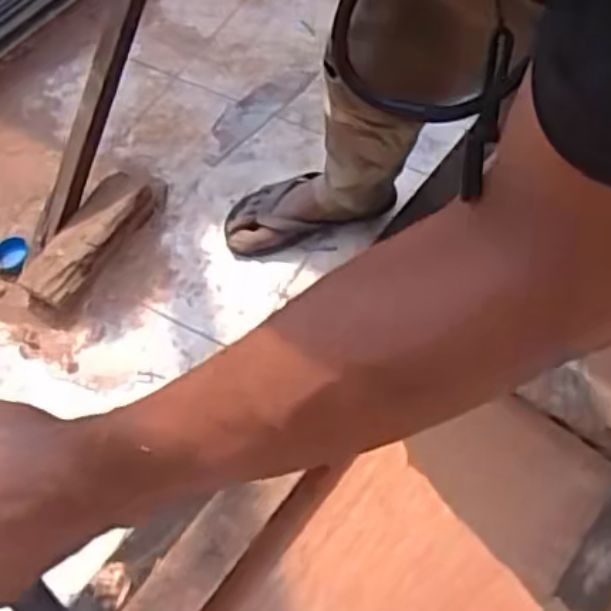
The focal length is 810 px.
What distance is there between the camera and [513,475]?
991mm

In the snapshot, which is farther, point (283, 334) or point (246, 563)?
point (246, 563)

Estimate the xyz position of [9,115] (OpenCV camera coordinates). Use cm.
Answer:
(-50.8, -33.0, 138.1)

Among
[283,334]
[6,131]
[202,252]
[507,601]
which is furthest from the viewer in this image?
[6,131]

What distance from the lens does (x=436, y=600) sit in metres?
0.930

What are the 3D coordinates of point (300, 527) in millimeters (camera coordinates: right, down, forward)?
(-5, 253, 979)

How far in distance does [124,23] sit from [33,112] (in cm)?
35.8

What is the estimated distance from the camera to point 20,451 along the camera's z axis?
1.295ft

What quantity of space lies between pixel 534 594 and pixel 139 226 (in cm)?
74.4

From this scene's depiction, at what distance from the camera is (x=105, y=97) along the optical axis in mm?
1168

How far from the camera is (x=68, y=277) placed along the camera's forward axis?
1176 mm

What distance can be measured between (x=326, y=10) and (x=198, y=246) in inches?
21.29

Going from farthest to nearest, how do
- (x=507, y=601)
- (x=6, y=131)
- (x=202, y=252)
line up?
1. (x=6, y=131)
2. (x=202, y=252)
3. (x=507, y=601)

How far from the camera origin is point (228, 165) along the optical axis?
1314 mm

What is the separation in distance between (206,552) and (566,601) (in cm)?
38.8

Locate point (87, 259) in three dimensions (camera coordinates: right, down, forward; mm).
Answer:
(-319, -73, 1198)

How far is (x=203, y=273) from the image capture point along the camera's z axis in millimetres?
1215

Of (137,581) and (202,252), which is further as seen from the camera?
(202,252)

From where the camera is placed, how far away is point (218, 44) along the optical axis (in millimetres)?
1446

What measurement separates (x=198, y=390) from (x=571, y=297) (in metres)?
0.162

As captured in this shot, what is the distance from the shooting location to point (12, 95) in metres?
1.406

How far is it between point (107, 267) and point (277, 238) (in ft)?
0.856

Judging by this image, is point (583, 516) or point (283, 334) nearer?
point (283, 334)
